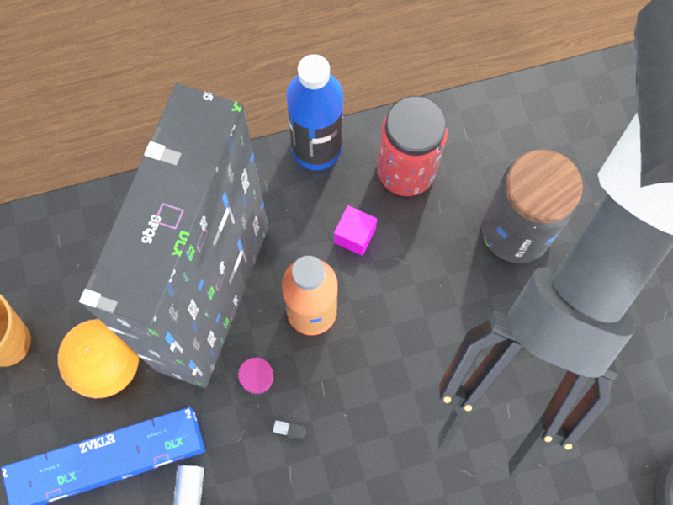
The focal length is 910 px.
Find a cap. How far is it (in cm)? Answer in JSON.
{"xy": [256, 375], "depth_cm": 95.0}
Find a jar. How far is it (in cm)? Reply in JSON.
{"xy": [532, 205], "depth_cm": 87.2}
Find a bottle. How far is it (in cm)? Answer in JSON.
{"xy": [315, 114], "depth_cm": 90.7}
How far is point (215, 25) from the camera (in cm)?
184.4
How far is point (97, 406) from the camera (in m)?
0.957
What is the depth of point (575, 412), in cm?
60.1
